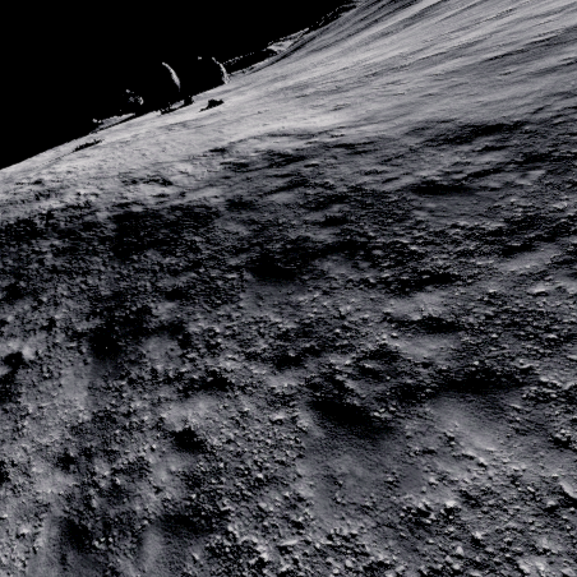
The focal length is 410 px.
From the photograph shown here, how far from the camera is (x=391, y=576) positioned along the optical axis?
4.32 m

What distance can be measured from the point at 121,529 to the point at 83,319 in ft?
19.2

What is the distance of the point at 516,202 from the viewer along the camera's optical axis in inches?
316

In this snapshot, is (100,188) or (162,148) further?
(162,148)

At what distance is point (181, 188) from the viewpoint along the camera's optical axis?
49.9ft

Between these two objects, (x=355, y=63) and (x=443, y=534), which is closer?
(x=443, y=534)

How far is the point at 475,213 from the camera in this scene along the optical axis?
8.22 metres

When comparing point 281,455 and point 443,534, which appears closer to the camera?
point 443,534

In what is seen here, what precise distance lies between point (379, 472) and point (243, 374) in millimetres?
2750

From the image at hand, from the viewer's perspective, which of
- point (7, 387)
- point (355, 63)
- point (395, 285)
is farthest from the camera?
point (355, 63)

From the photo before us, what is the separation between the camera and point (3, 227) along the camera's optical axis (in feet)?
55.2

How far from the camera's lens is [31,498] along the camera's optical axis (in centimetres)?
639

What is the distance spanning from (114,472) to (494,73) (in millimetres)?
16054

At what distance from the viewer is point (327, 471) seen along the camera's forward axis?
17.4 feet

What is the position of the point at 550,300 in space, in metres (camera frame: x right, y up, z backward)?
(3.53, -0.13, -6.04)

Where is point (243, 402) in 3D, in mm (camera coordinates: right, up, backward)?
(-748, -1769, -6563)

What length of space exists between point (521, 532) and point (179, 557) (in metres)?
3.68

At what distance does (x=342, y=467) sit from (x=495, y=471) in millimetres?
1634

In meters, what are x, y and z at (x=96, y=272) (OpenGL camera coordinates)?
(-5.85, 0.50, -11.81)

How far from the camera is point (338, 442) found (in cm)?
557

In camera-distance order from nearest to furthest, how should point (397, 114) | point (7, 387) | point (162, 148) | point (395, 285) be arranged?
point (395, 285) < point (7, 387) < point (397, 114) < point (162, 148)

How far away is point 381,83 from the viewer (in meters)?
19.1

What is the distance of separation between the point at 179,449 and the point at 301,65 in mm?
57248
